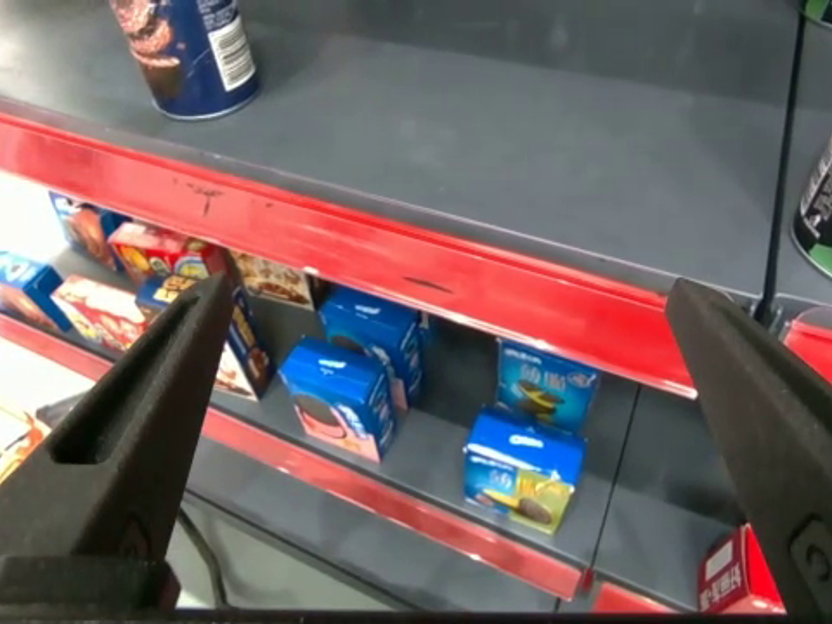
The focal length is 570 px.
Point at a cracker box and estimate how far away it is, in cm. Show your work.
Position in the image: (337, 380)
Endpoints: (281, 372), (393, 417)
Size in pixels = √((393 − 281)² + (417 − 372)²) = 121 px
Physical size ≈ 12.2 cm
Depth = focal length × physical size ÷ size in pixels = 570 × 12.2 ÷ 121 = 57.5 cm
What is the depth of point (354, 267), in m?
0.289
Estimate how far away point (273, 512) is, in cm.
89.8
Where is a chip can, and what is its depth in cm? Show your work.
Position in the image: (186, 35)
Endpoints: (139, 65), (245, 35)
Size in pixels = √((245 − 139)² + (65 − 35)²) = 110 px
Physical size ≈ 6.0 cm
Depth = focal length × physical size ÷ size in pixels = 570 × 6.0 ÷ 110 = 31.1 cm
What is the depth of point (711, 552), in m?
0.510
